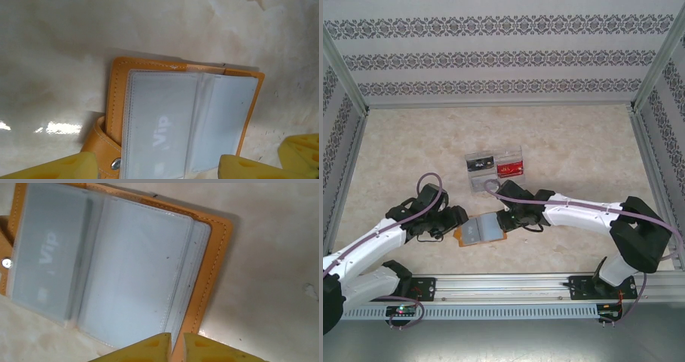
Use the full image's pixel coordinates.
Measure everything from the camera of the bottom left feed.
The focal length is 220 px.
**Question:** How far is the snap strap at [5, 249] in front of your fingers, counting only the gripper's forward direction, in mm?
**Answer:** Approximately 81mm.

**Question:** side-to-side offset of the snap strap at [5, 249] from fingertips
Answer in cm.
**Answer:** Close to 12.9cm to the left.

